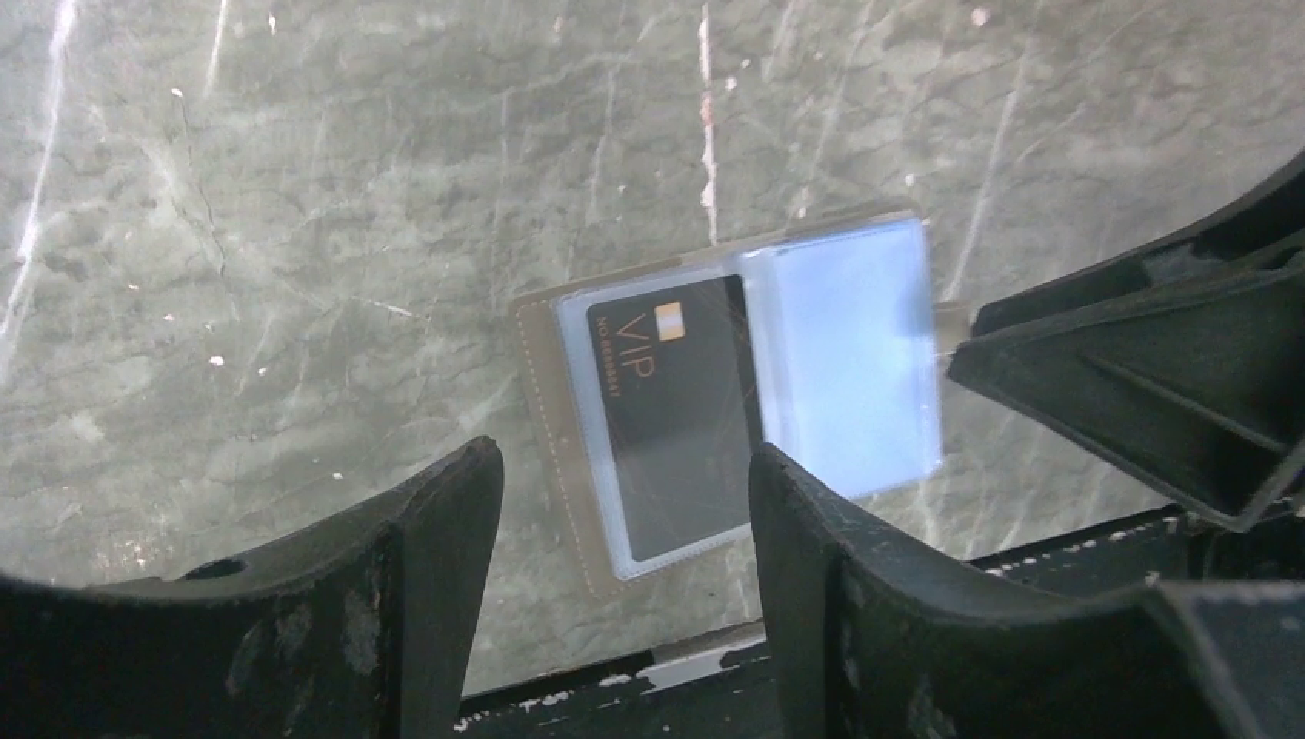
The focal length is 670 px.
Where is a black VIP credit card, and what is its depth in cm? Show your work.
Pixel: (673, 339)
Opposite edges: (662, 290), (708, 536)
Span in the image = √((708 − 662)² + (536 − 290)²) = 250 px
Physical span ≈ 8.7 cm
Depth = focal length × physical span ÷ span in the image = 670 × 8.7 ÷ 250 = 23.3 cm
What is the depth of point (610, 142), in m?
0.207
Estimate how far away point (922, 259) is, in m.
0.232
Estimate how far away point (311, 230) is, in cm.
18.1
